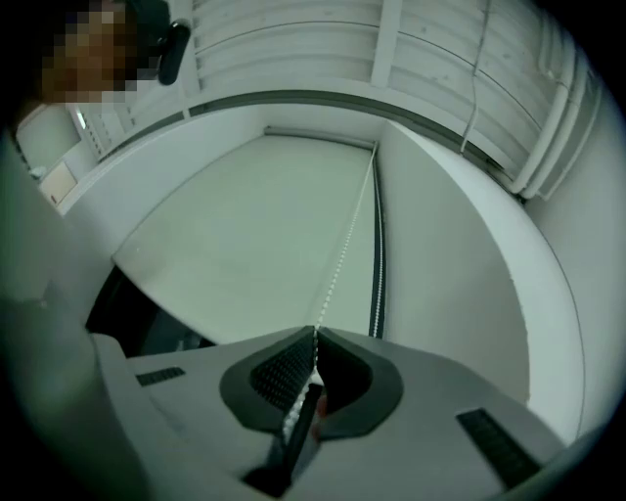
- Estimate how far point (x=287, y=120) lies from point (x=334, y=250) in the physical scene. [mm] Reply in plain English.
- My estimate is 915 millimeters.
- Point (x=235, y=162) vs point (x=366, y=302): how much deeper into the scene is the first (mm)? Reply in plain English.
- Something like 268 millimeters.
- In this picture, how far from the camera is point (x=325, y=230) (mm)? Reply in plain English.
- Close to 370 millimeters.
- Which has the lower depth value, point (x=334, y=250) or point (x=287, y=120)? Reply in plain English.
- Point (x=334, y=250) is nearer.
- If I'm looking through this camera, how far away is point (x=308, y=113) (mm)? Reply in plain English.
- Maybe 681 millimeters.
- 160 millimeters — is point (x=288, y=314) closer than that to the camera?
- no
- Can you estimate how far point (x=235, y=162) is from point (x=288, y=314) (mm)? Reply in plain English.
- Looks like 653 millimeters.
